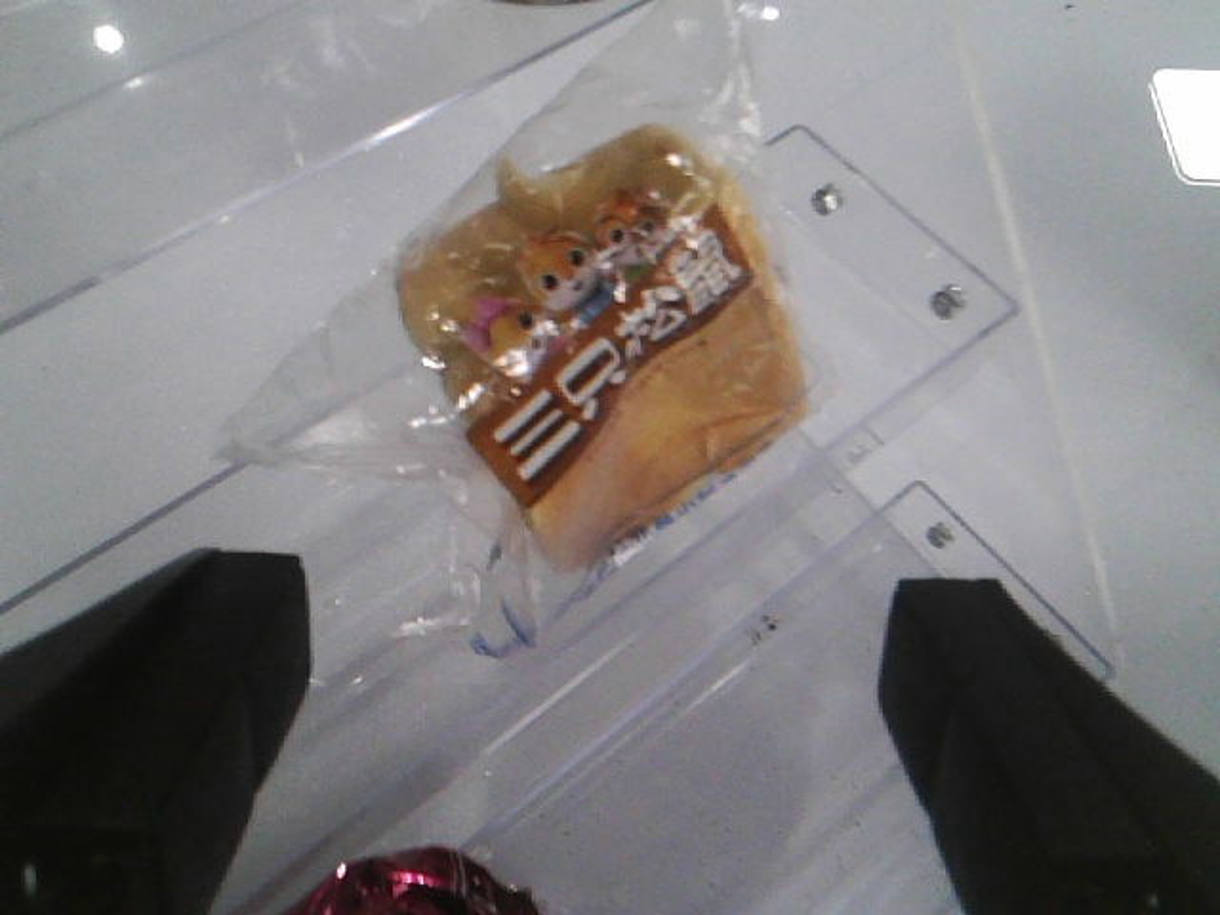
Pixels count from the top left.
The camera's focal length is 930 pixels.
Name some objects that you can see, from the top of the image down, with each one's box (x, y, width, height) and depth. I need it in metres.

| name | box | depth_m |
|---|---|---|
| clear acrylic shelf | [0, 0, 640, 332] | 0.423 |
| clear acrylic shelf | [0, 19, 631, 593] | 0.360 |
| packaged bread snack | [396, 126, 410, 444] | 0.178 |
| clear acrylic shelf | [764, 126, 254, 337] | 0.386 |
| clear acrylic shelf | [219, 437, 890, 478] | 0.301 |

